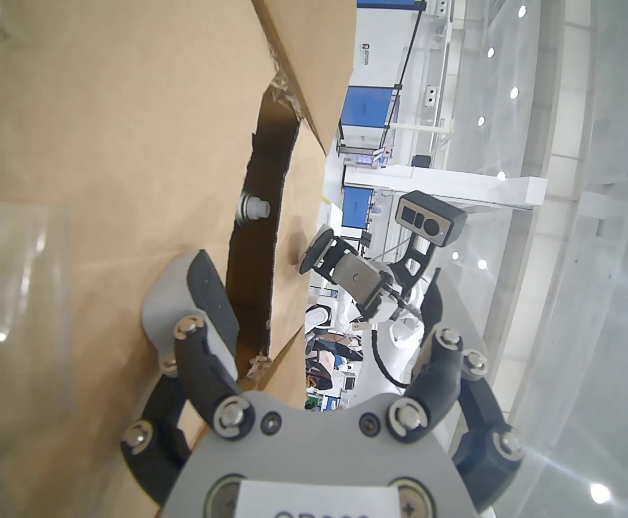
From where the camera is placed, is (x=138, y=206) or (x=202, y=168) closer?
(x=138, y=206)

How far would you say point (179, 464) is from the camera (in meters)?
0.064

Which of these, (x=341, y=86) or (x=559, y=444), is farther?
(x=559, y=444)

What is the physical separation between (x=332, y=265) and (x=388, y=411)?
0.214m

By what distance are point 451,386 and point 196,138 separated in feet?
0.418

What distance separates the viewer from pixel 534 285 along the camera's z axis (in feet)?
13.645

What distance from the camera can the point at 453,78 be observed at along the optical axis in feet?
16.279

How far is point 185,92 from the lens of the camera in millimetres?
82

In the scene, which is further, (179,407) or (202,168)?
(202,168)

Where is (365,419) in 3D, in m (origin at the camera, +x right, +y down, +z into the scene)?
(0.012, 0.042, 0.060)

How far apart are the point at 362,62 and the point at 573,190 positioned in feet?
13.119

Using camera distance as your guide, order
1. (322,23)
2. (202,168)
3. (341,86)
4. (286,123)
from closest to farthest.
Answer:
(202,168) → (322,23) → (286,123) → (341,86)

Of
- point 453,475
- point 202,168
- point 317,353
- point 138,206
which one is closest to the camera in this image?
point 453,475

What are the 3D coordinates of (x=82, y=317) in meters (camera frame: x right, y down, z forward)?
(-0.069, 0.017, 0.064)

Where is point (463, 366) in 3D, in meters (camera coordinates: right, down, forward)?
(0.048, 0.036, 0.077)

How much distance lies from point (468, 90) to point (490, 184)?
7.580 feet

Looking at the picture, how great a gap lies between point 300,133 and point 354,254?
5.21 inches

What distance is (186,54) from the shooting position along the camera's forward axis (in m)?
0.077

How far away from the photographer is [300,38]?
13.7 cm

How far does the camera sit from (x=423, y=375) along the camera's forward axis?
0.070 meters

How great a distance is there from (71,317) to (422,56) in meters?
6.768

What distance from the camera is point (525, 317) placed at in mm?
4321

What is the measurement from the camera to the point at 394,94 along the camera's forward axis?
10.758 feet
